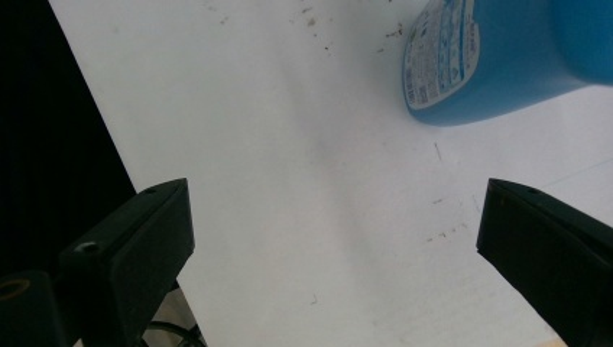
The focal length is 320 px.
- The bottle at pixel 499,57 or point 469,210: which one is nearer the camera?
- The bottle at pixel 499,57, I think.
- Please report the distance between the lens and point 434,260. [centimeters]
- About 25.4 cm from the camera.
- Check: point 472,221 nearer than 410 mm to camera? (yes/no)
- yes
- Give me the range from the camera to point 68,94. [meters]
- It's about 0.375 m away.
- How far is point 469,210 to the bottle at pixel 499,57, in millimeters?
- I get 157 mm.
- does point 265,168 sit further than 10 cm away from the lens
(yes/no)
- yes
